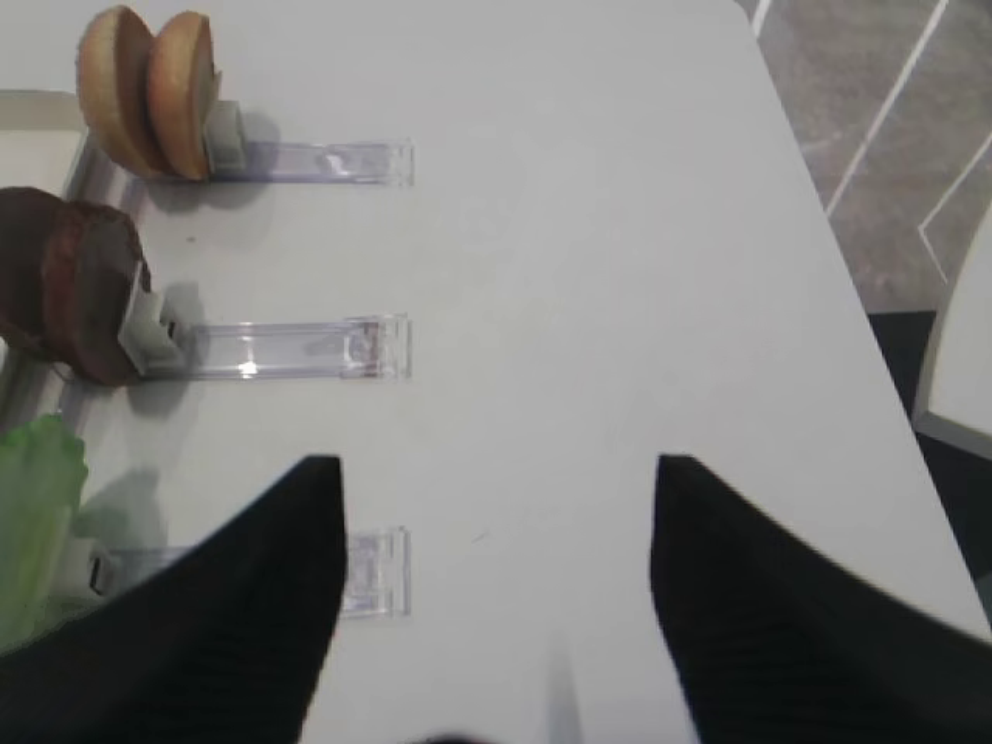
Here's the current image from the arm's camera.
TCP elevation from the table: 23.8 cm.
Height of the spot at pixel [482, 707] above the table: 0.0 cm.
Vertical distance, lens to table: 35.5 cm.
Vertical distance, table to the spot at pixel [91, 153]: 1.8 cm.
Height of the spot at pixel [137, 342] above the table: 2.8 cm.
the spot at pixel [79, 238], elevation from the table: 9.2 cm.
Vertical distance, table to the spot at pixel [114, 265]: 6.1 cm.
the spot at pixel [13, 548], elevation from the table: 8.5 cm.
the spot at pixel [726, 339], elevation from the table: 0.0 cm.
